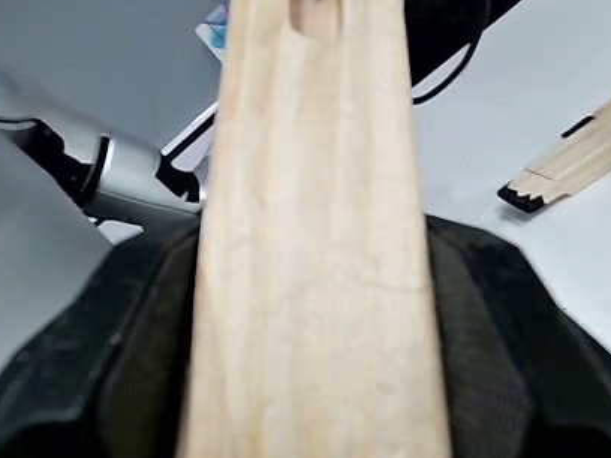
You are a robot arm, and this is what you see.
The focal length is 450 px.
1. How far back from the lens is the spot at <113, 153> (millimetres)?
Roughly 332 mm.
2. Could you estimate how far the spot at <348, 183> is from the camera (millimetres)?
Roughly 81 mm.
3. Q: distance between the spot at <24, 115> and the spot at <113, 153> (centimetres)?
Roughly 6.3 cm.
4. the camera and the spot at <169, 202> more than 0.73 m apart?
No.
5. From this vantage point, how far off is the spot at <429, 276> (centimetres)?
Roughly 7.5 cm.
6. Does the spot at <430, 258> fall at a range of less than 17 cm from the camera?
Yes.
